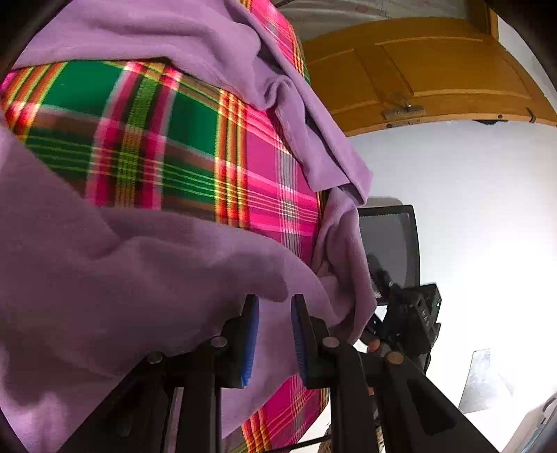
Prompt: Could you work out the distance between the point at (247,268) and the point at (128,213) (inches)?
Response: approximately 3 inches

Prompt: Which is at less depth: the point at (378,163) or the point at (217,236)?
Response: the point at (217,236)

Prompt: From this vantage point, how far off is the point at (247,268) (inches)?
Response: approximately 5 inches

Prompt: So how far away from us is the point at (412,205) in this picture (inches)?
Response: approximately 33 inches

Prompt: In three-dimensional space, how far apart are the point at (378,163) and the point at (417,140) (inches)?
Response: approximately 10 inches

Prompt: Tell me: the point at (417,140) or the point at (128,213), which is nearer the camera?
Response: the point at (128,213)

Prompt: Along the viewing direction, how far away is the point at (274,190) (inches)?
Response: approximately 7 inches

